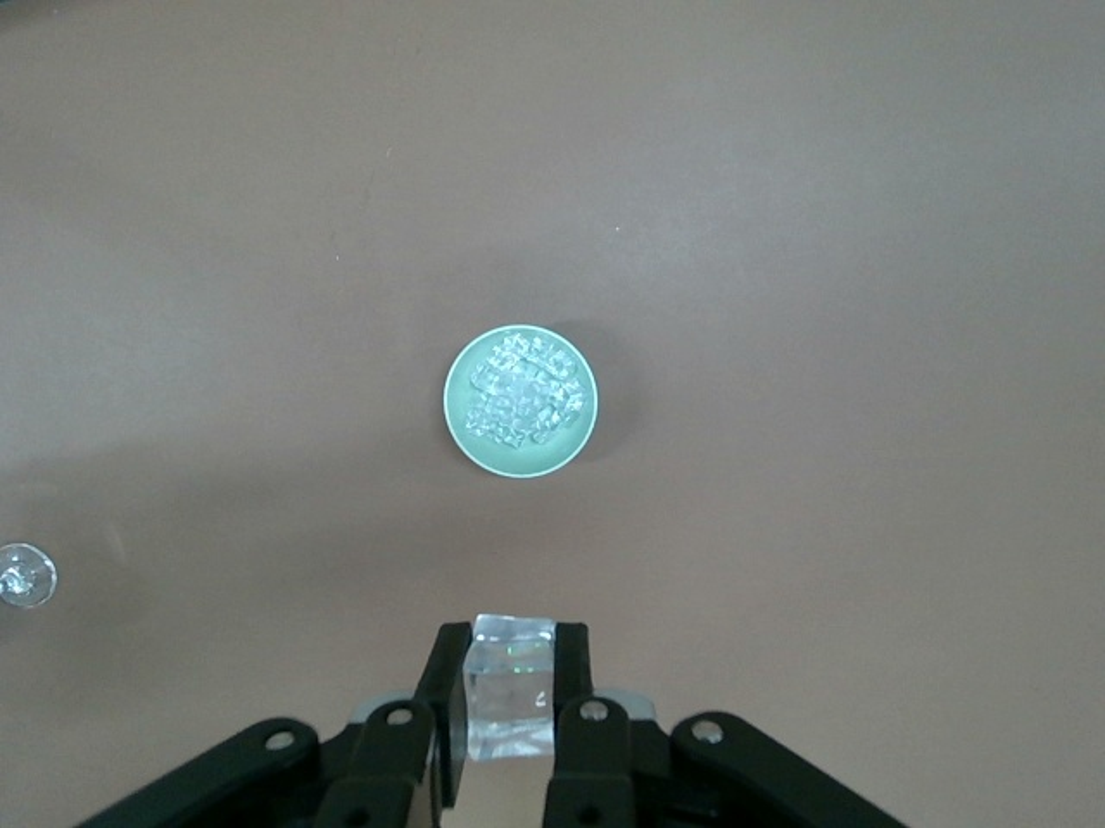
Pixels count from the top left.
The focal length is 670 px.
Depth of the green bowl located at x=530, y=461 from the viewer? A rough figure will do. around 61cm
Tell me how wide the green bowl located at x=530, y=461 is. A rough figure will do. around 14cm
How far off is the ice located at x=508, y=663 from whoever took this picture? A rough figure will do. around 15cm
